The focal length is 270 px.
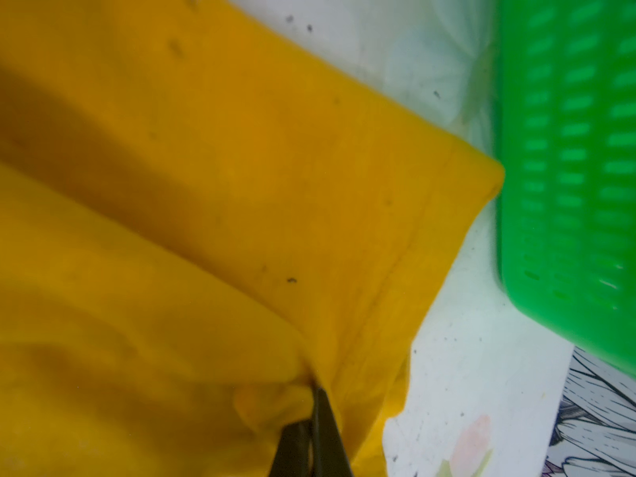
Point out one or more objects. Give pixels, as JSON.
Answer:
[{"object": "bottom hem", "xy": [411, 255]}]

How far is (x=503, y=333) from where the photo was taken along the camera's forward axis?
0.522 ft

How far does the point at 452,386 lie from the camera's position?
144 mm

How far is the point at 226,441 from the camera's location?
0.082 meters

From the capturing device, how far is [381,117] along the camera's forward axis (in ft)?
0.292

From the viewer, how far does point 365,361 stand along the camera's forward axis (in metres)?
0.105

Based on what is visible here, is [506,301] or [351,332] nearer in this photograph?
[351,332]

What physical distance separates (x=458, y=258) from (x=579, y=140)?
0.056 metres

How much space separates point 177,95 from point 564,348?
28.6 centimetres

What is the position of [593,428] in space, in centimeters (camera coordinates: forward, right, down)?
(26.8, 27.7, 17.9)

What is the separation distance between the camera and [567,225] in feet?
0.332

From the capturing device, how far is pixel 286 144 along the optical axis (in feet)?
0.251

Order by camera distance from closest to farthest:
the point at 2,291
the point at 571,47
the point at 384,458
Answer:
the point at 2,291, the point at 571,47, the point at 384,458

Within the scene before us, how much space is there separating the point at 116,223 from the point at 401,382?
0.120 m

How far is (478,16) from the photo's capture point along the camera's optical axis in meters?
0.107

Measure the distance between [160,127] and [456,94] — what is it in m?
0.106

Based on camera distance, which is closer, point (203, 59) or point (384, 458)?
point (203, 59)

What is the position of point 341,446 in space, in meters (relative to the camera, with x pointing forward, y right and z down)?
(0.065, 0.006, 0.049)
